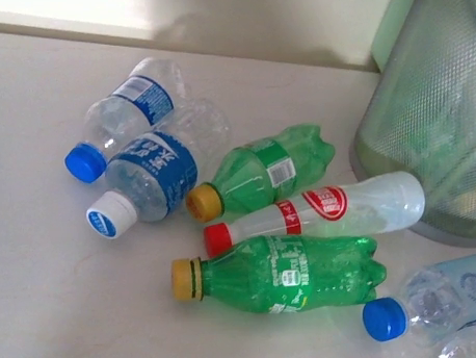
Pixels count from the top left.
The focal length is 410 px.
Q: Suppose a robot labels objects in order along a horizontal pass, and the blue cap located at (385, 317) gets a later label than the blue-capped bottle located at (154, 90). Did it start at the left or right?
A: left
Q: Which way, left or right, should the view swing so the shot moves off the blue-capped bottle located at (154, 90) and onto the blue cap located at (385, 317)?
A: right
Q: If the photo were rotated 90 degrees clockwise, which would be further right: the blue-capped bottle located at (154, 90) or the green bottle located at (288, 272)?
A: the blue-capped bottle
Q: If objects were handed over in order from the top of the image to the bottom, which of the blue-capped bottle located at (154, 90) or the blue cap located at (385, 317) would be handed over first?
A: the blue-capped bottle
